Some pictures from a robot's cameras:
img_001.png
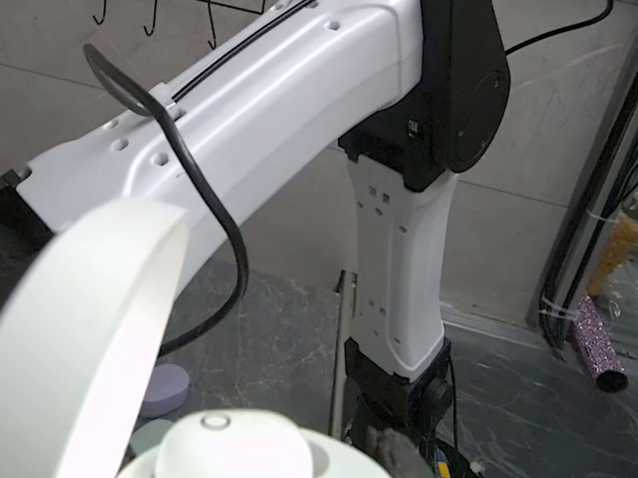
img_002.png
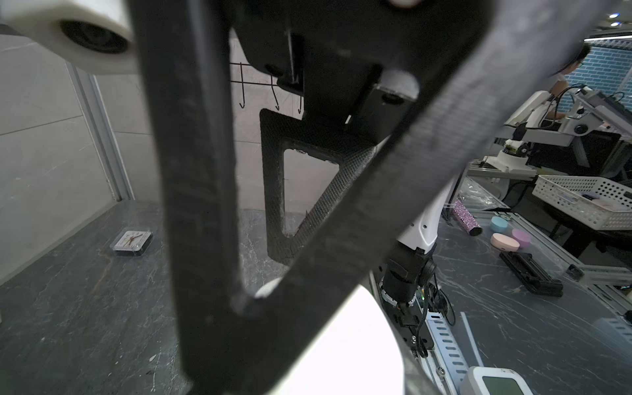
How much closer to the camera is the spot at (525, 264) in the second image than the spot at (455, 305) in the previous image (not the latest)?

0.330m

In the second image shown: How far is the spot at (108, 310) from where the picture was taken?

~0.387m

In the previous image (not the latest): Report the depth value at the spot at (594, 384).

~0.774m

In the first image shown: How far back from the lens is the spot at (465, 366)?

~0.739m

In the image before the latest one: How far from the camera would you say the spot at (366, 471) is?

~0.081m

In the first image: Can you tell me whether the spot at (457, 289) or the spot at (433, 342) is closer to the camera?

The spot at (433, 342)

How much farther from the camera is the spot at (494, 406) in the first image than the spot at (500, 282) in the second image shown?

0.187m

